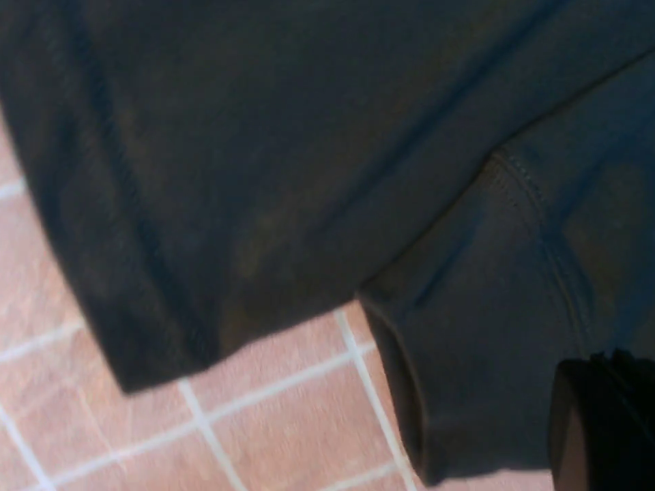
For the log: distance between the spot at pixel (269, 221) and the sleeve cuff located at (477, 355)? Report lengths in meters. 0.075 metres.
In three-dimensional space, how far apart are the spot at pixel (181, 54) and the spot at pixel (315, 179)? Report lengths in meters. 0.045 metres.
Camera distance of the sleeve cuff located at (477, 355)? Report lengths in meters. 0.185 metres.
